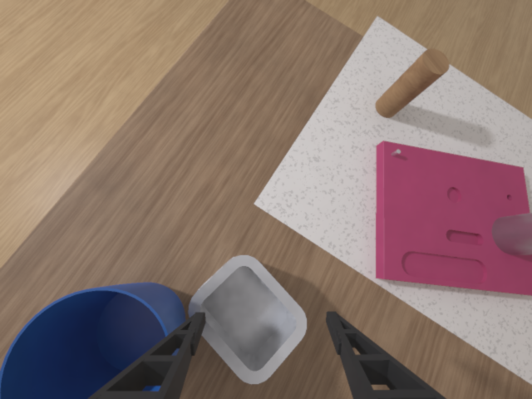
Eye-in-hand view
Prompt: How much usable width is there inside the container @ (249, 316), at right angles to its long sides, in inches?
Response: 2

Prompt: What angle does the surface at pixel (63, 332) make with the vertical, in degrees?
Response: 4

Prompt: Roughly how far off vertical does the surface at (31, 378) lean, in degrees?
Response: 3

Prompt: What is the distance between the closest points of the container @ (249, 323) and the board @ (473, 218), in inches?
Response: 4

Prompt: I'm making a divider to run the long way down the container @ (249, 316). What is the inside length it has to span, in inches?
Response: 3

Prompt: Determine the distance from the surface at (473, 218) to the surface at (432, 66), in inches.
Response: 7

